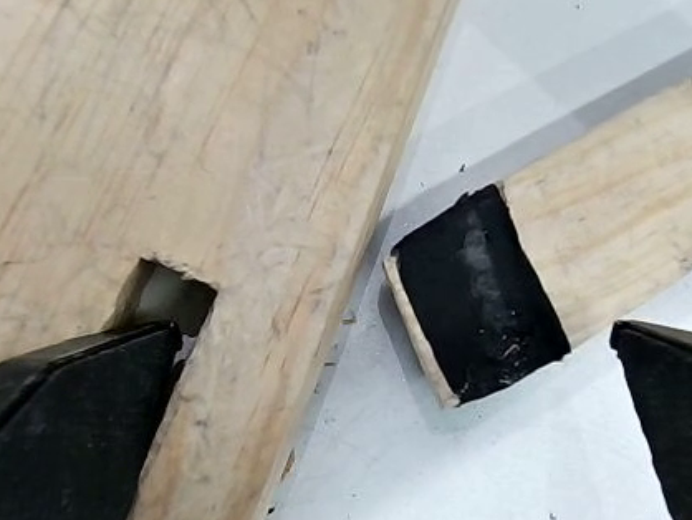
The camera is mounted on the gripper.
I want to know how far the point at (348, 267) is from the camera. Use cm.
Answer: In this image, the depth of the point at (348, 267) is roughly 9.3cm.
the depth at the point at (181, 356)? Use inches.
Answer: The point at (181, 356) appears at a camera distance of 3.8in.
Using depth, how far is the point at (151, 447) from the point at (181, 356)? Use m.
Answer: A straight line from the point at (151, 447) to the point at (181, 356) would be 0.017m long.
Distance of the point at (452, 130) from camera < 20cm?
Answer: Yes.
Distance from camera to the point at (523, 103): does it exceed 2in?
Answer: Yes.
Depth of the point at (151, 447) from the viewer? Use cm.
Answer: The distance between the lens and the point at (151, 447) is 8.5cm.
